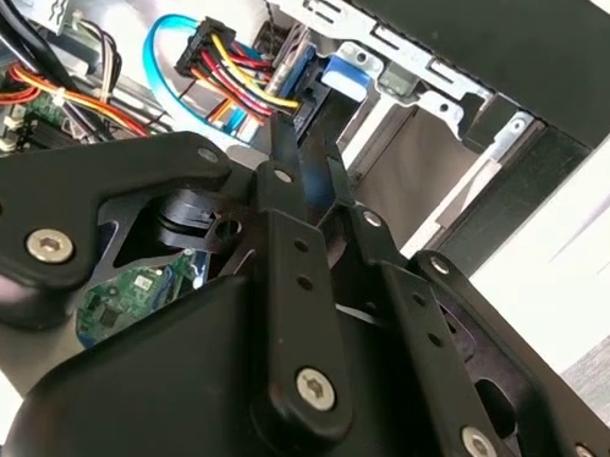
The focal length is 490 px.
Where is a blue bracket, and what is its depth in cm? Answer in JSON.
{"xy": [344, 77], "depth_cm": 17.1}
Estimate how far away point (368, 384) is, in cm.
7.7
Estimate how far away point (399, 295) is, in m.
0.09
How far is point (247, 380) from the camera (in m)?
0.07
